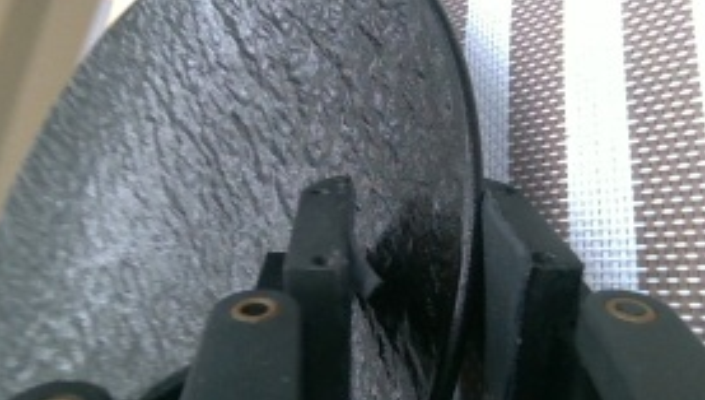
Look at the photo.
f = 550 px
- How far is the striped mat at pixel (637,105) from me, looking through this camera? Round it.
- approx. 10 cm
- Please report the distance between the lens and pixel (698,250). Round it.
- approx. 9 cm
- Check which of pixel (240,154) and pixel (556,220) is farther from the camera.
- pixel (240,154)
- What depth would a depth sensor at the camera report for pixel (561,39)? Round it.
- approx. 11 cm
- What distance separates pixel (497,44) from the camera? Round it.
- approx. 12 cm
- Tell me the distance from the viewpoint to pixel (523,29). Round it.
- approx. 12 cm
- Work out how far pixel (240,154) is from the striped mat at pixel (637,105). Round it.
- approx. 10 cm
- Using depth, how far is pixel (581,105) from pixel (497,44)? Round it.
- approx. 3 cm
